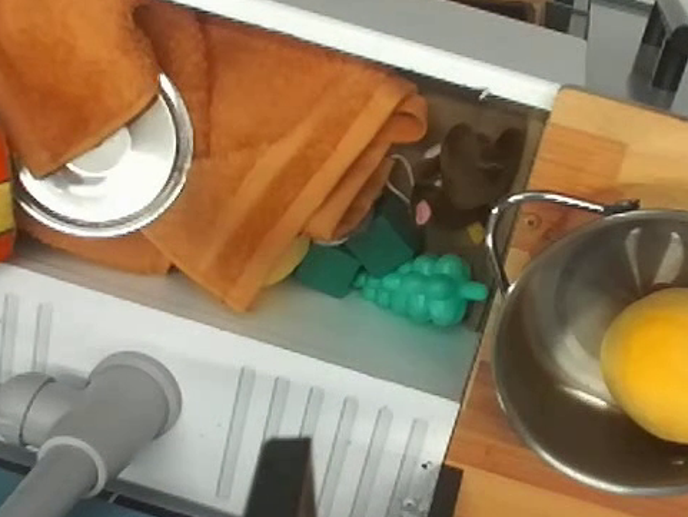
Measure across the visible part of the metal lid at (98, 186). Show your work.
True size ≈ 9.4 cm
Edge pixels: (43, 223), (191, 125)
Size in pixels = √((191 - 43)² + (223 - 125)²) = 178 px
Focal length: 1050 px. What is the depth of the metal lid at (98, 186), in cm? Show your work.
Depth = focal length × true size / size in pixels = 1050 × 9.4 / 178 = 55.4 cm
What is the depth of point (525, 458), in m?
0.56
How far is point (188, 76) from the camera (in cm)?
55.2
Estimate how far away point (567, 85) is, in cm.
49.0
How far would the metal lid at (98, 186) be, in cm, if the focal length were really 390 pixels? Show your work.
Depth = focal length × true size / size in pixels = 390 × 9.4 / 178 = 20.6 cm
